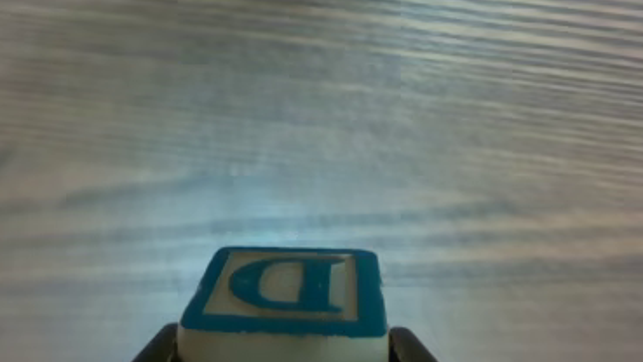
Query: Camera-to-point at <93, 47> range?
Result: 18.1 centimeters.
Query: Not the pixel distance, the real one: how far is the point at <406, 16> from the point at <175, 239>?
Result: 11.5 centimeters.
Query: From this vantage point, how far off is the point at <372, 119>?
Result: 19.2 centimeters.
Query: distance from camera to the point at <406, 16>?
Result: 17.9 centimeters.
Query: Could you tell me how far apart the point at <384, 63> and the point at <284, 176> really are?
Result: 5.2 centimeters.
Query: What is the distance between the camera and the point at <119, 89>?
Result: 18.7 centimeters.
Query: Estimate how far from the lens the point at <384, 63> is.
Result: 18.5 centimeters.
